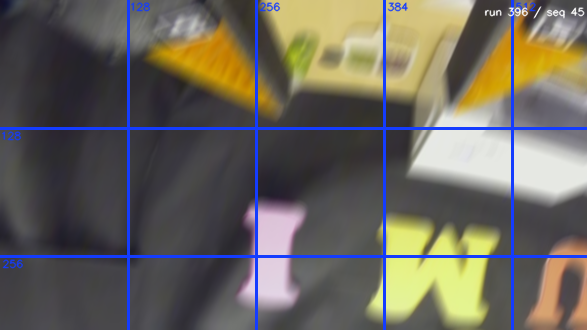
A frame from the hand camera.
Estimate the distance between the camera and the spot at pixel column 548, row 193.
63.2 centimetres
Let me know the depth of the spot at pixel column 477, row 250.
77.0 centimetres
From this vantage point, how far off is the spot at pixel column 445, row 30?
54.5 centimetres
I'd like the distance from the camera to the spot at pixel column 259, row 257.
86.1 centimetres
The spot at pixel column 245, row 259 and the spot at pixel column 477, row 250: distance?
69.4 centimetres
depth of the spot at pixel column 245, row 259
85.7 centimetres
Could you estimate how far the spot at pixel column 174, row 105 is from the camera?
107.5 centimetres
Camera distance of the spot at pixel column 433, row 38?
58.0 centimetres
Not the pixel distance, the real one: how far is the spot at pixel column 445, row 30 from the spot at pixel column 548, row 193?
55.8 centimetres
